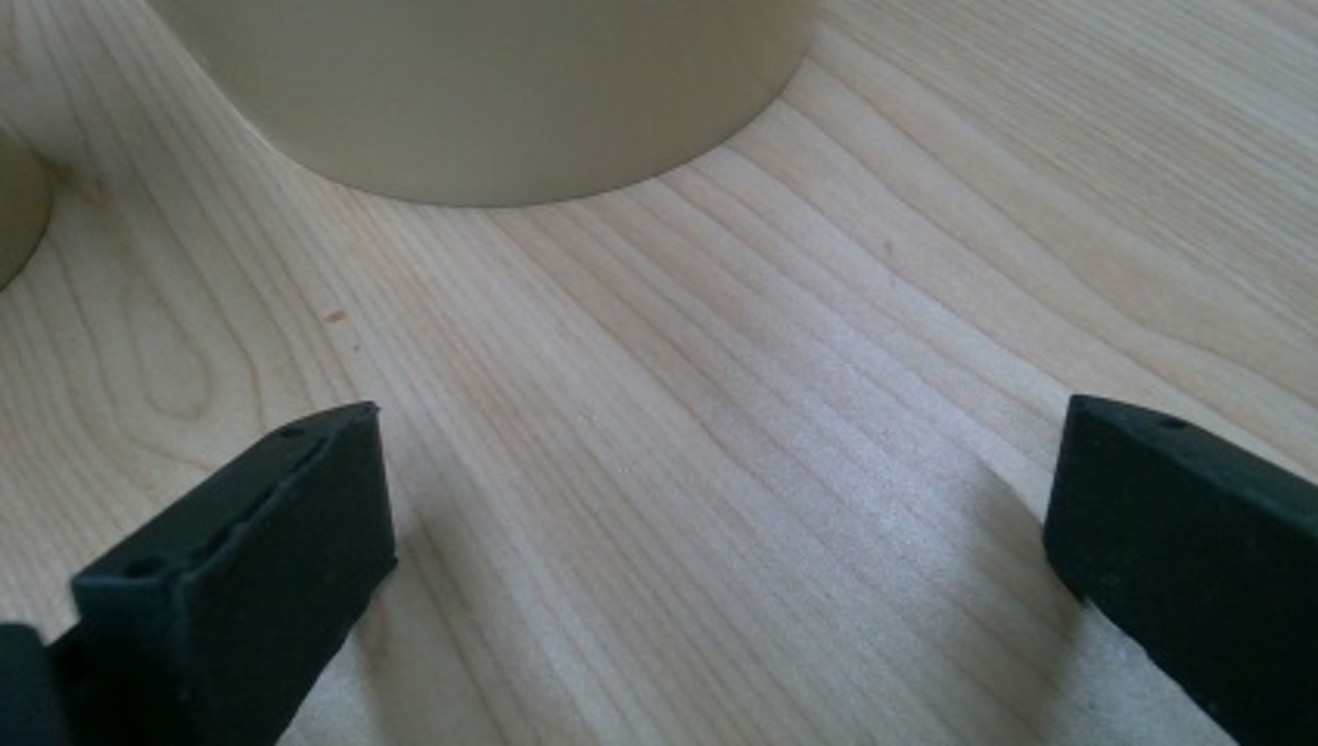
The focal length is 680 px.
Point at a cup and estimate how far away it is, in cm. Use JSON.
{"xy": [455, 101], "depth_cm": 10.0}
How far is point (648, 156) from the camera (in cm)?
12.0
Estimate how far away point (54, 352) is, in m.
0.110
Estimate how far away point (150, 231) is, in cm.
12.1
